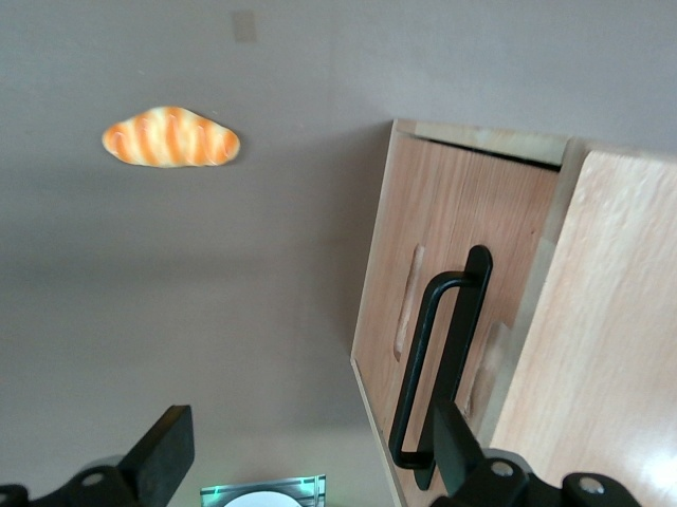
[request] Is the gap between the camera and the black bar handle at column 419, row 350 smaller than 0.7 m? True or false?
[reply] True
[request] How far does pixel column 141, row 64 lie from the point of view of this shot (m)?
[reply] 0.427 m
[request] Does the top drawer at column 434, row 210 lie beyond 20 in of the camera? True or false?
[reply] False
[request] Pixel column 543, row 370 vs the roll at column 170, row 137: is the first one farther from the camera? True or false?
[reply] False
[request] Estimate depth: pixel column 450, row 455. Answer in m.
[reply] 0.124 m
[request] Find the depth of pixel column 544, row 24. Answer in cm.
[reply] 48.3 cm
